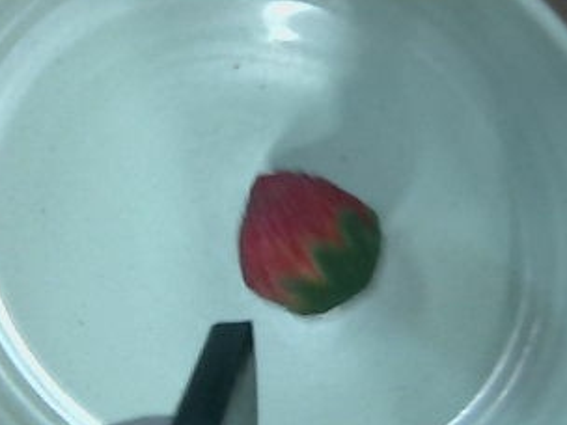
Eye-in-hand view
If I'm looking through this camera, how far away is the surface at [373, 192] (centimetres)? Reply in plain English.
From where the picture was taken, the surface at [373, 192] is about 20.3cm away.
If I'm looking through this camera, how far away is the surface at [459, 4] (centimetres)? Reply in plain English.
From where the picture was taken, the surface at [459, 4] is about 17.1cm away.
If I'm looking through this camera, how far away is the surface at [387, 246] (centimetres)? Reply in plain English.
From where the picture was taken, the surface at [387, 246] is about 20.8cm away.
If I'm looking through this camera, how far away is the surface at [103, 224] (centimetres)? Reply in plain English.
From where the picture was taken, the surface at [103, 224] is about 22.4cm away.
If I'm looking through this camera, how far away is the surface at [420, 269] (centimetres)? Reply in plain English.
From where the picture was taken, the surface at [420, 269] is about 20.8cm away.
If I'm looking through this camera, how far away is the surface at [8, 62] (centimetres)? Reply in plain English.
From where the picture was taken, the surface at [8, 62] is about 20.7cm away.
